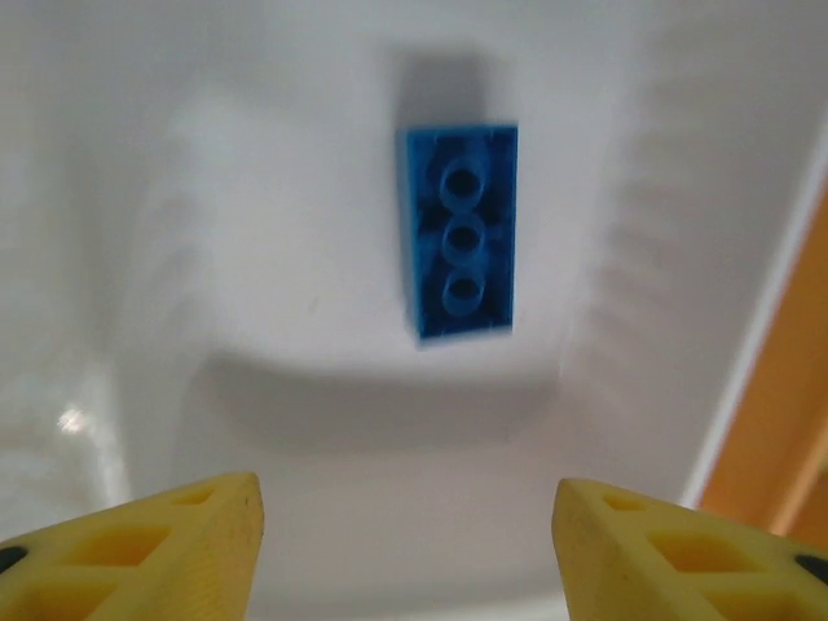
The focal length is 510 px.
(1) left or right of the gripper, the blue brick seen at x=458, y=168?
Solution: right
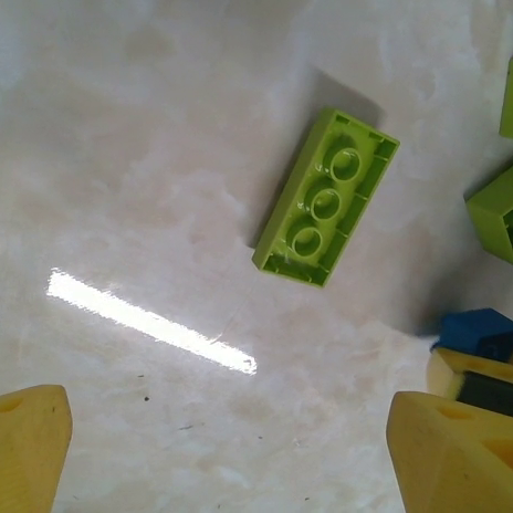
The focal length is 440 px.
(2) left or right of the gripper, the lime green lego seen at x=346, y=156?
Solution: right
